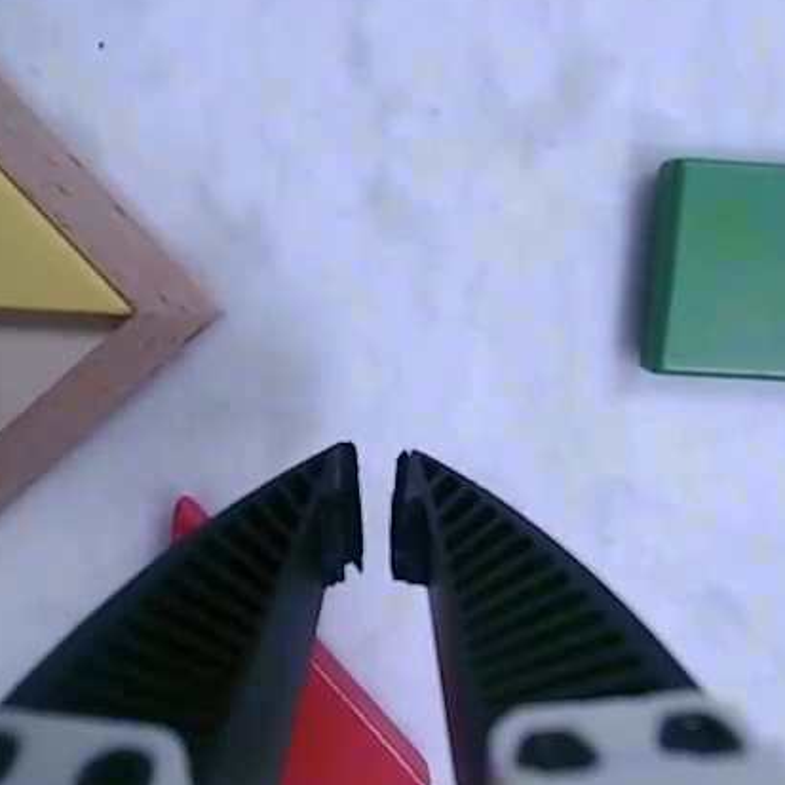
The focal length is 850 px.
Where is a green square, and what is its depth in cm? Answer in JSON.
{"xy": [763, 268], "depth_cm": 13.8}
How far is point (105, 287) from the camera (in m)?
0.135
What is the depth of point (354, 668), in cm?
15.6
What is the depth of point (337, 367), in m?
0.148
